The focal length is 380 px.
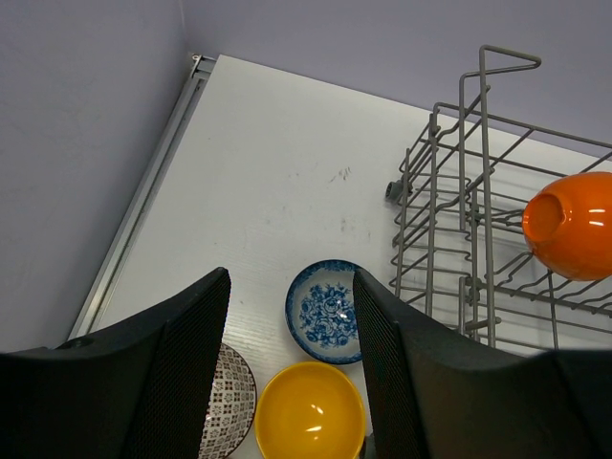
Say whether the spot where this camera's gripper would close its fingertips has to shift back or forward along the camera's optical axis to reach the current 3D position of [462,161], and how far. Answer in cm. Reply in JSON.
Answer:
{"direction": "forward", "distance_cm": 19.4}

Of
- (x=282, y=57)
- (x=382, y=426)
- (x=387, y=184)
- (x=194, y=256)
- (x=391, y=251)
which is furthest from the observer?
(x=282, y=57)

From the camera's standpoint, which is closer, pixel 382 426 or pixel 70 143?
pixel 382 426

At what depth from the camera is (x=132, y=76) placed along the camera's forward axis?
46.7cm

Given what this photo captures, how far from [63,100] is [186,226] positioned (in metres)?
0.202

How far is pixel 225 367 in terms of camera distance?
405 mm

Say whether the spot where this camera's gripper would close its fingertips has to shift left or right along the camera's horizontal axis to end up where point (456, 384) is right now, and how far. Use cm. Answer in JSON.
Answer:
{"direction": "right", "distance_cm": 2.6}

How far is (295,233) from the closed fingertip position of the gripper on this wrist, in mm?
368

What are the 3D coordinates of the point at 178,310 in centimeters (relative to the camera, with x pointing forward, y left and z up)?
(9.8, 3.3, -2.1)

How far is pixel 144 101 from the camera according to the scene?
0.515 meters

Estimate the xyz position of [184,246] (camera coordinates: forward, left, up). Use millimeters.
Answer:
(487, 157, -19)

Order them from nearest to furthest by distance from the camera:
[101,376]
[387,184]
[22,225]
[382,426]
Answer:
1. [101,376]
2. [382,426]
3. [22,225]
4. [387,184]

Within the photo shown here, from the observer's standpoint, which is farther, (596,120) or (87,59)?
(596,120)

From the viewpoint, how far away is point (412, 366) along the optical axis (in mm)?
70

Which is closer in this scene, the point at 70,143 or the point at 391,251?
the point at 70,143

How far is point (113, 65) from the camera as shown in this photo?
0.418 metres

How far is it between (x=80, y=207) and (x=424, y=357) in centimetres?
44.7

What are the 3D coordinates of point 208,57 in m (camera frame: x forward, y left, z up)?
(0.646, 0.166, 0.302)

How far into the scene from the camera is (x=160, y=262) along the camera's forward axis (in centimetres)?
47.4

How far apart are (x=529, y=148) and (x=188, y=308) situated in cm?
70.1

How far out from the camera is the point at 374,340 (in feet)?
0.358

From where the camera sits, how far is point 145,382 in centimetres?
7.5

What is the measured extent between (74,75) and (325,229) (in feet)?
1.105

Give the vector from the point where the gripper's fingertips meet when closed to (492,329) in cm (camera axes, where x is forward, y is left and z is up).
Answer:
(10.3, -13.4, -4.9)

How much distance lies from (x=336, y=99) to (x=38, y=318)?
51.5 centimetres

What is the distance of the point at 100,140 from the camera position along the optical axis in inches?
16.78

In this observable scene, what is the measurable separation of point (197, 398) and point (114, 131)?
434mm
